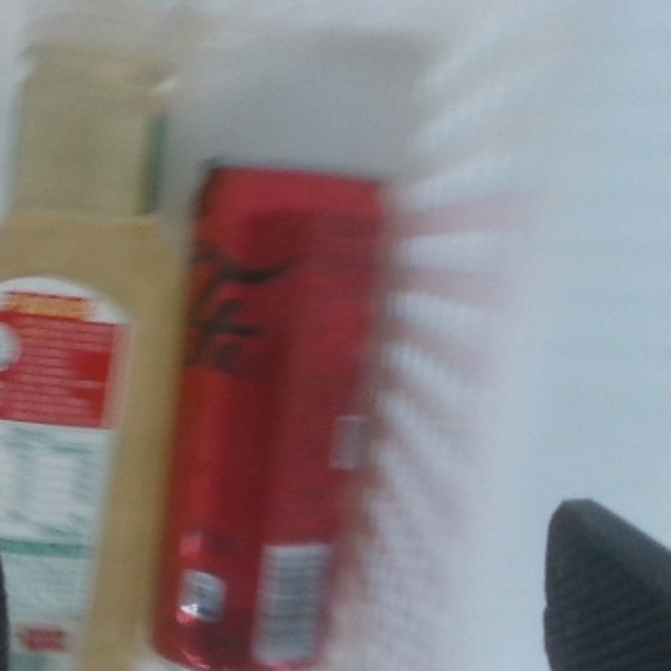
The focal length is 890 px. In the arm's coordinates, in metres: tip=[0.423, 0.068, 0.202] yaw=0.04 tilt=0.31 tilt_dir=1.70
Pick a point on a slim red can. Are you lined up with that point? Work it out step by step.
Slim red can: pixel (275, 414)
Going straight down, the gripper lands at: (286, 441)
Offset right in the picture: about -0.003 m
Offset up in the picture: about 0.007 m
Picture right, in the arm's axes = (cos(yaw), sin(yaw)) = (cos(0.04), sin(0.04)) = (0.999, 0.040)
Picture up, in the arm's axes = (-sin(yaw), cos(yaw)) = (-0.040, 0.999)
Move = offset right * picture right + offset up * picture up = -0.003 * (0.999, 0.040) + 0.007 * (-0.040, 0.999) = (-0.003, 0.007) m
New position = tip + move = (0.423, 0.068) + (-0.003, 0.007) = (0.420, 0.075) m
Distance to move = sqrt((-0.003)^2 + 0.007^2) = 0.008 m
Lined up (within 0.02 m)? 0.008 < 0.02, so yes
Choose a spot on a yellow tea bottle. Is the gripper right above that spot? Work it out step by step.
Yellow tea bottle: pixel (50, 373)
Going straight down, the gripper lands at: (286, 441)
Offset right in the picture: about -0.058 m
Offset up in the picture: about 0.022 m
Picture right, in the arm's axes = (cos(yaw), sin(yaw)) = (cos(0.04), sin(0.04)) = (0.999, 0.040)
Picture up, in the arm's axes = (-sin(yaw), cos(yaw)) = (-0.040, 0.999)
Move = offset right * picture right + offset up * picture up = -0.058 * (0.999, 0.040) + 0.022 * (-0.040, 0.999) = (-0.059, 0.020) m
New position = tip + move = (0.423, 0.068) + (-0.059, 0.020) = (0.364, 0.088) m
Distance to move = sqrt((-0.059)^2 + 0.020^2) = 0.062 m
Lined up (within 0.02 m)? 0.062 >= 0.02, so no
